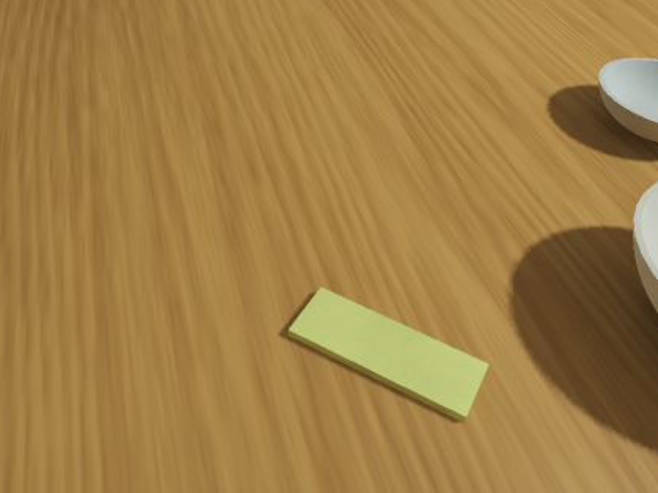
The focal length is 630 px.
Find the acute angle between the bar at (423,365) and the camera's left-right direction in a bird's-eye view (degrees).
28
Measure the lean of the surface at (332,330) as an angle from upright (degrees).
90
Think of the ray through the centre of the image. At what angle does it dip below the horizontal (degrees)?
44
